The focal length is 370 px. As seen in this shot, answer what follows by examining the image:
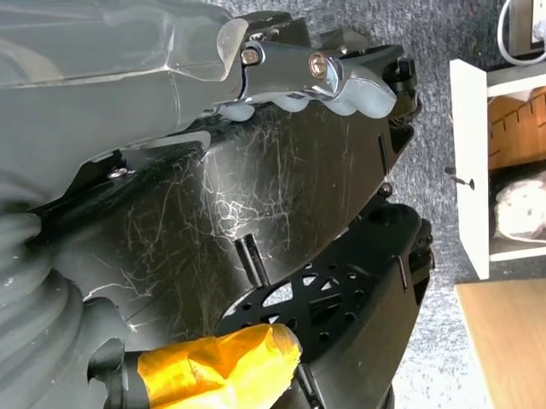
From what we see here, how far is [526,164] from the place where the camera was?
67.9 cm

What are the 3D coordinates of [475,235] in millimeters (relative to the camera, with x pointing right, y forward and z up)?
(407, 718, -62)

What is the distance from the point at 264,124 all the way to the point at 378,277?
0.649 ft

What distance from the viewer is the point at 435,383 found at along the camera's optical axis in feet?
3.783

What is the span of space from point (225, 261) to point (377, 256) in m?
0.200

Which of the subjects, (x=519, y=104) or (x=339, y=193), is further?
(x=519, y=104)

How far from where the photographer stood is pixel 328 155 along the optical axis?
223 millimetres

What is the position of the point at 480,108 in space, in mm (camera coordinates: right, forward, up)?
(334, 575, 154)

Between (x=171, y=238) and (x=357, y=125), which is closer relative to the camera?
(x=171, y=238)

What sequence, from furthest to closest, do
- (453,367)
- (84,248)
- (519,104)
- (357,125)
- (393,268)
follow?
(453,367), (519,104), (393,268), (357,125), (84,248)

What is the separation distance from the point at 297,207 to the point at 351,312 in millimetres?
127

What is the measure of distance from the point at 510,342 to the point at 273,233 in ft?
2.515

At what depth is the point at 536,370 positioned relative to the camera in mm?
662

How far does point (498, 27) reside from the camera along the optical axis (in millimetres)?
612

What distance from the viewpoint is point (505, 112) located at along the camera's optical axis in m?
0.645

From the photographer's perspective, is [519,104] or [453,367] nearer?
[519,104]

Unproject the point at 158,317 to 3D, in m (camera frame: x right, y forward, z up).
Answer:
(-0.047, 0.155, -0.047)

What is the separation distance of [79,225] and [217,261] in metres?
0.070

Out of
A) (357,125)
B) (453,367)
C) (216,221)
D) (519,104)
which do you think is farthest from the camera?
(453,367)

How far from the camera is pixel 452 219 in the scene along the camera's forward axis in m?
0.834

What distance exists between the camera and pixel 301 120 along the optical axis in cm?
20.2

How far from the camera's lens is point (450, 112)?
0.710 m

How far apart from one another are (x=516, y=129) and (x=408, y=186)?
23.4 centimetres
